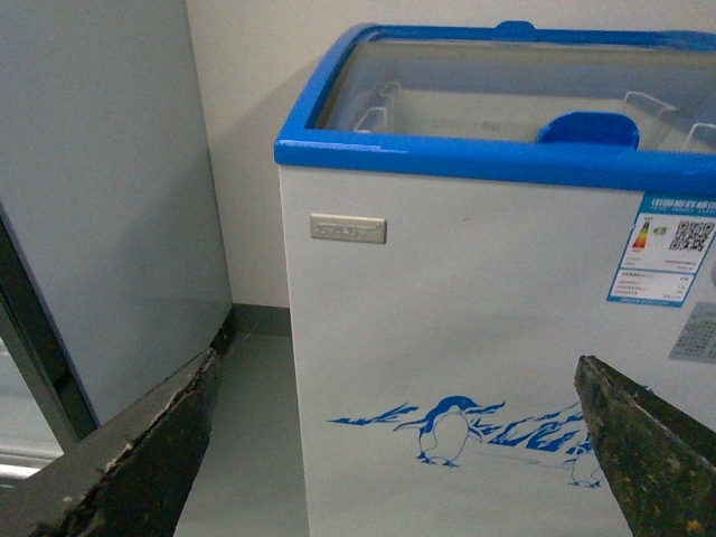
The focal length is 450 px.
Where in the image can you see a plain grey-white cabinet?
[100, 201]

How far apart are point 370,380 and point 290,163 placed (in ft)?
0.838

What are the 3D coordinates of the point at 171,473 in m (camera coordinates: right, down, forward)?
(-0.033, 0.036, 0.079)

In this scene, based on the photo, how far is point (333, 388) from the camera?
0.516 m

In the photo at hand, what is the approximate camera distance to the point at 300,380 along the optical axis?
520mm

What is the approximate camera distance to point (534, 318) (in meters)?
0.423

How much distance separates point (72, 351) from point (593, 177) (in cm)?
68.3

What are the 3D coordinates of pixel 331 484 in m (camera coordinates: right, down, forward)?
(-0.036, 0.290, 0.613)

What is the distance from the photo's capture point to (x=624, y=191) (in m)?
0.347

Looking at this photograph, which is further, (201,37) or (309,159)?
(201,37)

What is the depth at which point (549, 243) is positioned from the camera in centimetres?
38.0

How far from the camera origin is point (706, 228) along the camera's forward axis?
354 mm

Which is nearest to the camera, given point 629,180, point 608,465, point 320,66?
point 608,465

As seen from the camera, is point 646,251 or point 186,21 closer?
point 646,251

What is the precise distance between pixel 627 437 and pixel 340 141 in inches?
12.72

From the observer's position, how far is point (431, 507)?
611 mm

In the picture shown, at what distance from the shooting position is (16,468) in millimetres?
750

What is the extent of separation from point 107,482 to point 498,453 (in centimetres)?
54.7
